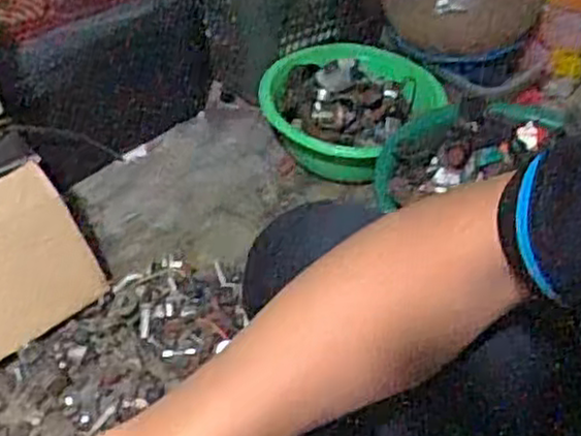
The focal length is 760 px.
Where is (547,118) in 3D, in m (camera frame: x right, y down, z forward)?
(0.344, -0.133, 1.012)

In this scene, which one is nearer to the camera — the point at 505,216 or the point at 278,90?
the point at 505,216

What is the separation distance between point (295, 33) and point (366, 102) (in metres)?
0.18

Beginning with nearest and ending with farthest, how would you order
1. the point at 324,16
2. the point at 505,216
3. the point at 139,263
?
the point at 505,216 < the point at 139,263 < the point at 324,16

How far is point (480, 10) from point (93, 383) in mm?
783

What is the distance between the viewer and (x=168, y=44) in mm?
1139

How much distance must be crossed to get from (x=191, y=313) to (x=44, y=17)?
42.6 centimetres

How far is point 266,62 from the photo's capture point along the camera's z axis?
3.931ft

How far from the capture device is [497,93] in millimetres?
1158

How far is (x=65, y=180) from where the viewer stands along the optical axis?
3.457 ft

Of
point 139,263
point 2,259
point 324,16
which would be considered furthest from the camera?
point 324,16

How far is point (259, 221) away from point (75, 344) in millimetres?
316

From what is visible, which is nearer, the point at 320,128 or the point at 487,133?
the point at 487,133

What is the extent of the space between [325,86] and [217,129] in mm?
181

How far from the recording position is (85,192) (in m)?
1.06

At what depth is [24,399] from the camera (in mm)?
858

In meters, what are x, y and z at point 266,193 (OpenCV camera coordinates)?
(-0.034, -0.035, 1.089)

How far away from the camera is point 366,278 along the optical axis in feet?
1.23

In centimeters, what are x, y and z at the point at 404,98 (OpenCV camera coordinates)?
(16.8, -17.6, 111.9)

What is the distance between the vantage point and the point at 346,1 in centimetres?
115.2

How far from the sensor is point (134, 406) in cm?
85.8

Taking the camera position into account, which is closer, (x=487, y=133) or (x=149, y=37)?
(x=487, y=133)

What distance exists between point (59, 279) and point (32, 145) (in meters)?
0.18
